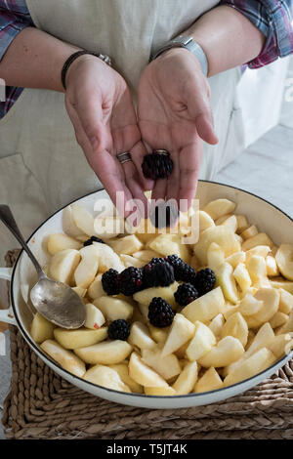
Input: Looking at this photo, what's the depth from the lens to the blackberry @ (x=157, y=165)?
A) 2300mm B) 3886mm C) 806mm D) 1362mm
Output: C
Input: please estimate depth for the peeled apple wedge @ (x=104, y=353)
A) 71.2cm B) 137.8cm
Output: A
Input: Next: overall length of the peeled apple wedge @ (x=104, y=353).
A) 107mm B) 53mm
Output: B
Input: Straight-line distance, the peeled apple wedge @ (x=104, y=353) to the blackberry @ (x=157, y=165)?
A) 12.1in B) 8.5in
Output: B
